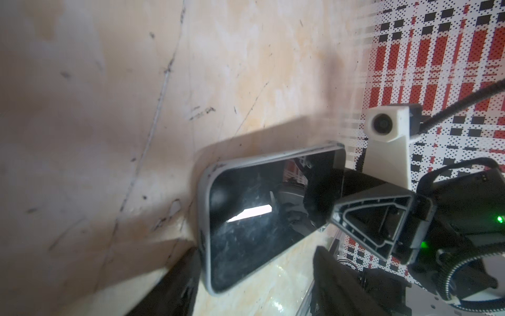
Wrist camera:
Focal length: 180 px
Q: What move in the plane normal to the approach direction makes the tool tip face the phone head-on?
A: Right 0.8 cm, up 1.2 cm.
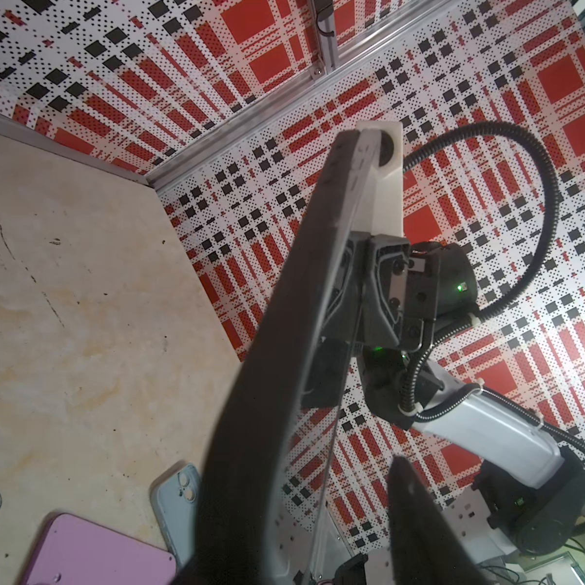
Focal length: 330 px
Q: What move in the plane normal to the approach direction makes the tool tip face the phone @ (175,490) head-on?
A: Left 18.6 cm, down 29.8 cm.
